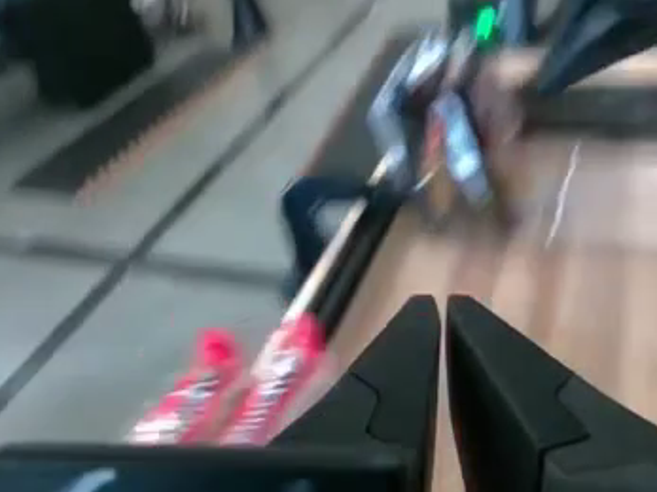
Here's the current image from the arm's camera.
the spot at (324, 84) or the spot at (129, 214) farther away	the spot at (324, 84)
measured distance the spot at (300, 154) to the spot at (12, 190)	4.2 ft
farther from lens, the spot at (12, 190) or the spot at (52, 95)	the spot at (52, 95)
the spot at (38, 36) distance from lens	9.9 ft
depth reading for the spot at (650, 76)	1.8 ft
